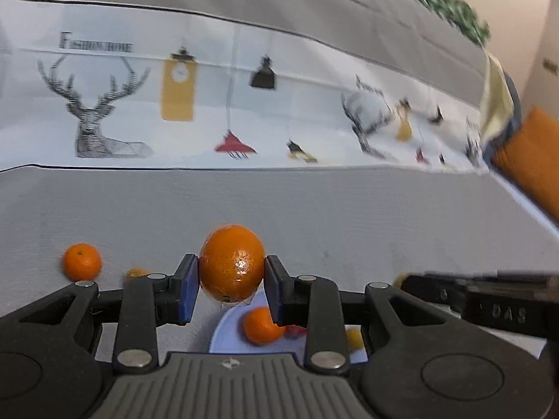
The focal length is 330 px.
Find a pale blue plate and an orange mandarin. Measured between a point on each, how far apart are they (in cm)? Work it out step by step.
Pale blue plate: pixel (228, 333), depth ≈ 27.1 cm
Orange mandarin: pixel (231, 261), depth ≈ 14.3 cm
Offset in the image plane ≈ 9.9 cm
Depth offset = 27.1 - 14.3 = 12.8 cm
Distance = √(offset in the image plane² + depth offset²) = √(9.9² + 12.8²) = 16.2 cm
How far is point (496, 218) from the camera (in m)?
0.663
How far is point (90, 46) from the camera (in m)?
0.477
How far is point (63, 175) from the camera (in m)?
0.405
